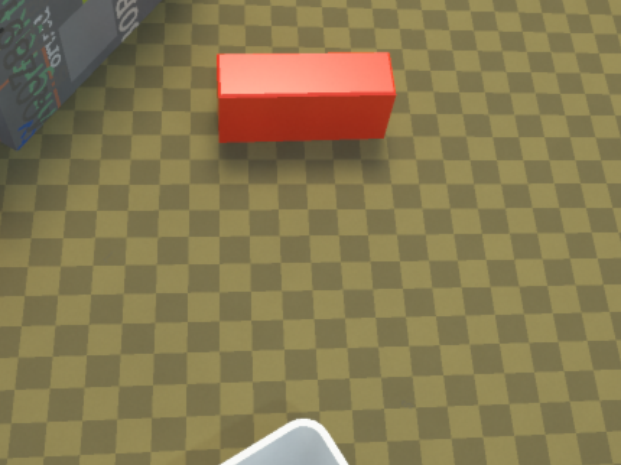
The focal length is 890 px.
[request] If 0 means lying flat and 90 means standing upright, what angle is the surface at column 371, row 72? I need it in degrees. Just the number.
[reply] 0
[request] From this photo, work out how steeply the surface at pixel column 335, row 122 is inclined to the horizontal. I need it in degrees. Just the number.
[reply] 90
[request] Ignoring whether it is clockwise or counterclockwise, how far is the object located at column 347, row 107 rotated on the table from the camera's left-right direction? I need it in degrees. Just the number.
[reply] 5
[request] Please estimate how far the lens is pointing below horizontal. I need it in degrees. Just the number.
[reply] 63
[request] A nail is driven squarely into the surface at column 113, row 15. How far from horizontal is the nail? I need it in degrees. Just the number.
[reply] 0
